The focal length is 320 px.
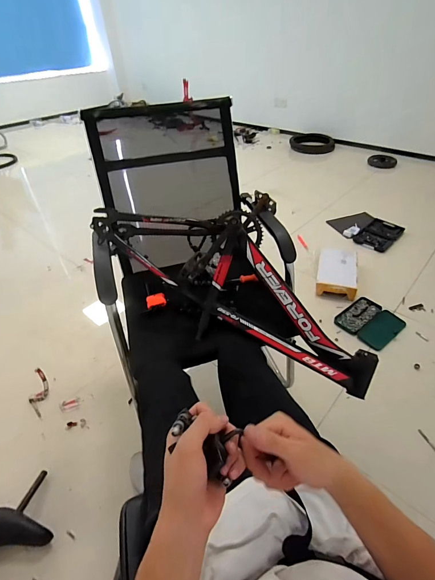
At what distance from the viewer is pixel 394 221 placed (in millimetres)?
2157

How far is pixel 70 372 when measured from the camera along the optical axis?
1.341 m

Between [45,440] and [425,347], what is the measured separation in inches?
60.84

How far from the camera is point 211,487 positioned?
328 millimetres

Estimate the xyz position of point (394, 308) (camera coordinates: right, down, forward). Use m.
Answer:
(0.876, 0.088, 1.545)

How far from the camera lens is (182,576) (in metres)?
0.289

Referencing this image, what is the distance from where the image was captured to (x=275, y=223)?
3.058 feet

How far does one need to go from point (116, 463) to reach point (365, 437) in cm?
83.3

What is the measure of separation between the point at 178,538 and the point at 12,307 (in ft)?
5.935

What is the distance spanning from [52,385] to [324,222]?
184.5 centimetres

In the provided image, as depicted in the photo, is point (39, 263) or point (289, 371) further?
point (39, 263)

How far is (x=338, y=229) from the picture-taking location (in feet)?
6.911

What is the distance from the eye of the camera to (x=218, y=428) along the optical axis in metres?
0.336

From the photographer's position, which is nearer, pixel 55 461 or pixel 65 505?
pixel 65 505

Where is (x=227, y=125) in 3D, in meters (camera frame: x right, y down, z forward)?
(0.033, -0.521, 1.006)

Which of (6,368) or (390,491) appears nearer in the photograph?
(390,491)

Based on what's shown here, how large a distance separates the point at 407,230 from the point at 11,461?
2383mm

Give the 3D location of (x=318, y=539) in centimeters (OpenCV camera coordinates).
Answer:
(12.8, 31.2, 39.7)

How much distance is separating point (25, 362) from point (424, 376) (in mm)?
1655

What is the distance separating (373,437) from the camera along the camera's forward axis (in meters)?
1.055

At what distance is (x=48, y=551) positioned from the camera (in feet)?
2.951

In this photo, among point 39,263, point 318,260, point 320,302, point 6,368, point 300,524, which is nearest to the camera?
point 300,524

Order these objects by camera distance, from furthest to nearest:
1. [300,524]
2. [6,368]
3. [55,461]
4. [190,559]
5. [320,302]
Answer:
[320,302], [6,368], [55,461], [300,524], [190,559]
